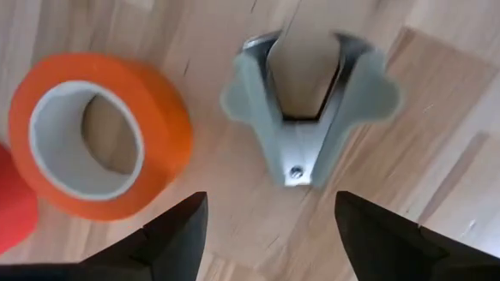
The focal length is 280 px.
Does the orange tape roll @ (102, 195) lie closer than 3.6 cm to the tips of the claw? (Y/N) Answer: N
